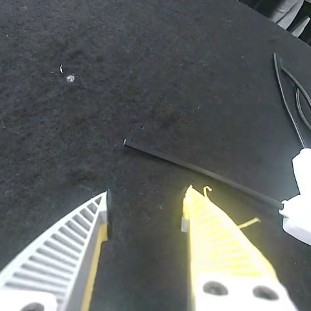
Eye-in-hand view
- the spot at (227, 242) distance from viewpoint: 10.4 centimeters
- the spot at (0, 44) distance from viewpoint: 22.1 centimeters
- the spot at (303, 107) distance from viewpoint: 31.2 centimeters
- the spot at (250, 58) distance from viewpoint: 32.3 centimeters
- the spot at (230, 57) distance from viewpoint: 31.2 centimeters
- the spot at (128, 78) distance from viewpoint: 24.9 centimeters
